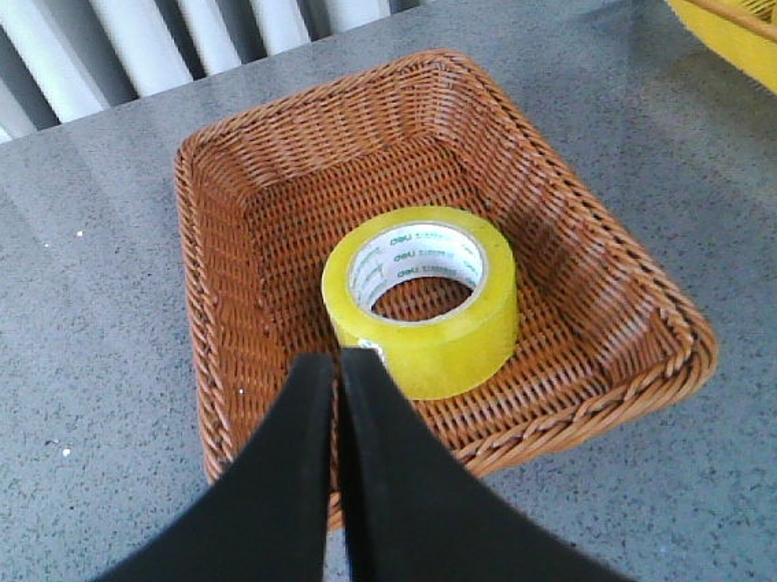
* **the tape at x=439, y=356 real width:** 4.0 inches.
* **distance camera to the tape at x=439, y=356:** 13.5 inches.
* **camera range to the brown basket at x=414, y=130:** 21.5 inches.
